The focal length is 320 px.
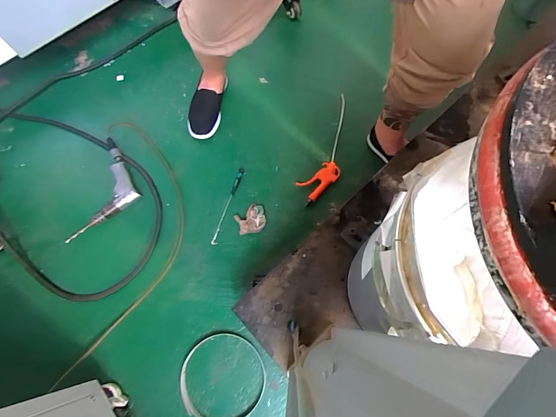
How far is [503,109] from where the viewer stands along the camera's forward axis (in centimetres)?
19.9

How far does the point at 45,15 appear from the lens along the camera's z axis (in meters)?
0.91

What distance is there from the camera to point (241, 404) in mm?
776

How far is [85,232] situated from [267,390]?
0.66 meters

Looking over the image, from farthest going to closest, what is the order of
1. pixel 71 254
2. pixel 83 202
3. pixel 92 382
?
pixel 83 202 → pixel 71 254 → pixel 92 382

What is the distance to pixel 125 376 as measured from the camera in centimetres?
80.5

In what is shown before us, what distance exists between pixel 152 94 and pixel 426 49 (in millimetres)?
876

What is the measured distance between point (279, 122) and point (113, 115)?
557 millimetres

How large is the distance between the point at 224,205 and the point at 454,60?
25.84 inches

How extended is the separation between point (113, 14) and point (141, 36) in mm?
197

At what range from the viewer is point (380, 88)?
106.3 centimetres

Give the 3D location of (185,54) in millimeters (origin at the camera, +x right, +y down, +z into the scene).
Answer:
(-320, -534, 1100)

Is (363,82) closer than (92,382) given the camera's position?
No

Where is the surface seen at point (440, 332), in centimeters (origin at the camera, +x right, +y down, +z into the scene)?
(15.6, 12.0, 30.6)

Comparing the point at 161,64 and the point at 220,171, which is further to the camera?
the point at 161,64

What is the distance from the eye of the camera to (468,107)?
804mm

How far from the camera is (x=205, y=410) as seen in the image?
0.77 meters

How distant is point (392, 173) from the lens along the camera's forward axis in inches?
30.07

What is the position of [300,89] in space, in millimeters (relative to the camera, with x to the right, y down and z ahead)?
(78, -408, 1084)

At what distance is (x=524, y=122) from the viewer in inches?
7.12

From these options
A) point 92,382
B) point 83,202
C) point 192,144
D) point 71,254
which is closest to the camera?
point 92,382

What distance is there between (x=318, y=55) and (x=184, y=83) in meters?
0.47

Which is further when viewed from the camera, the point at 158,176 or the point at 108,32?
the point at 108,32
